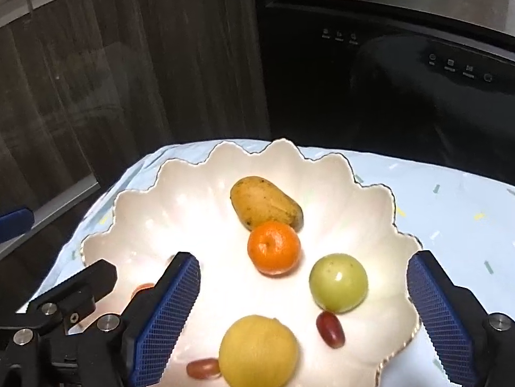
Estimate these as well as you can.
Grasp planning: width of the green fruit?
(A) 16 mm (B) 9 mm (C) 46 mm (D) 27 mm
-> (C) 46 mm
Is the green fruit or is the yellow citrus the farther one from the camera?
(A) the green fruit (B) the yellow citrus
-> (A) the green fruit
